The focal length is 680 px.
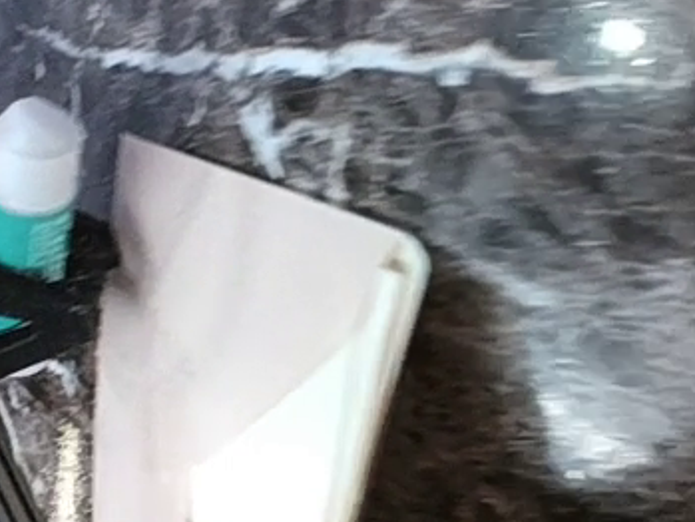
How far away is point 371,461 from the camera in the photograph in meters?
0.123

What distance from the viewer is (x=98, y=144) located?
8.00 inches

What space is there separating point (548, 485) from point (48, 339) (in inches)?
5.08

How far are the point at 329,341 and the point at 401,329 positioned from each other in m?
0.018

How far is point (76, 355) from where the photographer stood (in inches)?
8.72

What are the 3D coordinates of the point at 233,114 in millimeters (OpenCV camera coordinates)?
(-26, -33, 151)

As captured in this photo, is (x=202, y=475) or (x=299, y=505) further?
(x=202, y=475)

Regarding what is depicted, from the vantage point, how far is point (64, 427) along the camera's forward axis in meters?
0.235

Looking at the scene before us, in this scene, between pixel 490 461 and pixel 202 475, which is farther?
pixel 202 475

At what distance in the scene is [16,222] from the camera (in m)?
0.149

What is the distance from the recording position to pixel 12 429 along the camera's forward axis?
0.287 m

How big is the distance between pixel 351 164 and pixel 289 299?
30 millimetres

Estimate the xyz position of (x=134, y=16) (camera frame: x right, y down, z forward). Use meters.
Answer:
(-0.064, -0.071, 0.188)

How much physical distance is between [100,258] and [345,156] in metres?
0.093

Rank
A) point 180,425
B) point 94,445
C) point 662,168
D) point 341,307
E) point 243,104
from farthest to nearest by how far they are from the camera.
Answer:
point 94,445, point 180,425, point 243,104, point 341,307, point 662,168

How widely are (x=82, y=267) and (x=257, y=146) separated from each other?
7.3 cm

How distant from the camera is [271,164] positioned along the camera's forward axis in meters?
0.142

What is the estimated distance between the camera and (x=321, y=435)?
13.0 cm

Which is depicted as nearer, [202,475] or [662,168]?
[662,168]

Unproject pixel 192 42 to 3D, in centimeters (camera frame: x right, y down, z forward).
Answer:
(-4.0, -5.5, 16.5)

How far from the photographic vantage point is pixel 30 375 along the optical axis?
25.9 cm

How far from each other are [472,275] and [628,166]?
3.1cm

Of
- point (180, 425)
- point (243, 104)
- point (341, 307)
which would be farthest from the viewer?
point (180, 425)
